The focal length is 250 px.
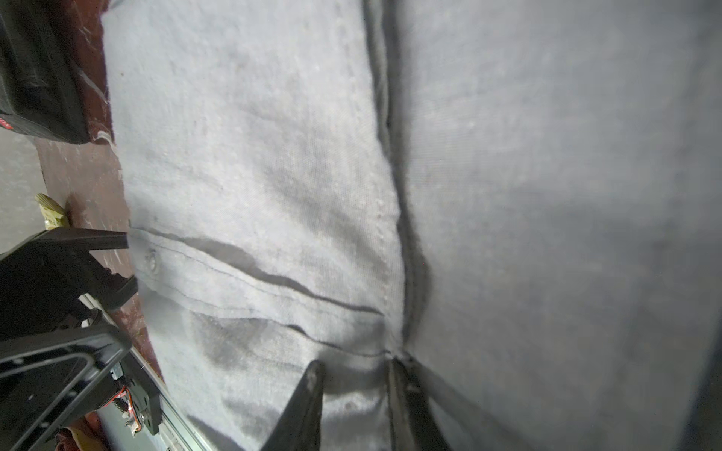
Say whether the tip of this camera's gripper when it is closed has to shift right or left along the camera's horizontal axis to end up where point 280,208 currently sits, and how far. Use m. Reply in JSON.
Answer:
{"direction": "left", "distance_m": 0.023}

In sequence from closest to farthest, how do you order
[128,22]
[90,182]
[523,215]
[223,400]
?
1. [523,215]
2. [128,22]
3. [223,400]
4. [90,182]

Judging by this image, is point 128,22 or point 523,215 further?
point 128,22

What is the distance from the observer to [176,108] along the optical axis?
10.2cm

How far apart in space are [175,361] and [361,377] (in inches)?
5.17

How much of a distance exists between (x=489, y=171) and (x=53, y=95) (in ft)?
1.134

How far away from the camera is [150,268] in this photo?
139 mm

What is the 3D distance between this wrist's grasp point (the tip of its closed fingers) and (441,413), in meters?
0.034

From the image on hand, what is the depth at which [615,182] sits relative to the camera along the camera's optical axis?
52 mm

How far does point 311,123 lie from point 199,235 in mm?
78

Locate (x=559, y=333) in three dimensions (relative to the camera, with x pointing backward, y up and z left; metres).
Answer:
(-0.064, -0.025, -0.052)

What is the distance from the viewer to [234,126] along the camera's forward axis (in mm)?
87

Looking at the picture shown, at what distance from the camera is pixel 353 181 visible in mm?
75

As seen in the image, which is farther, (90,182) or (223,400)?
(90,182)

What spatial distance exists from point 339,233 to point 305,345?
0.049 metres

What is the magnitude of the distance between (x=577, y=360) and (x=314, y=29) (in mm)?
103

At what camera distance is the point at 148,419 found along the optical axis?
11.91 inches

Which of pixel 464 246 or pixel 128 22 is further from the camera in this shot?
pixel 128 22

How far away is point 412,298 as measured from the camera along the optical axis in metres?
0.082

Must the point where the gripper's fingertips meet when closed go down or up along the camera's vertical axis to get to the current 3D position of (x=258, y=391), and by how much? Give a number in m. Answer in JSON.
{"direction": "down", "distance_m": 0.021}

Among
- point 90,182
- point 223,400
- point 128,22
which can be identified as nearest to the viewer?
point 128,22

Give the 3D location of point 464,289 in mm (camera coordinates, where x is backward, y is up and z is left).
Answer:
(-74, -17, -33)

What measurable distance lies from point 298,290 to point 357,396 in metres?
0.044

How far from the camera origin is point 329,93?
6.9cm

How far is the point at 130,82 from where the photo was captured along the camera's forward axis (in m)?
0.117

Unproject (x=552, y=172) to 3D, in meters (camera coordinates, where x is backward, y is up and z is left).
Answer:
(-0.055, 0.011, -0.044)

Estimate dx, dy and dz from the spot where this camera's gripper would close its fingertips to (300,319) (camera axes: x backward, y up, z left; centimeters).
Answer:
(-0.3, 1.7, 1.9)
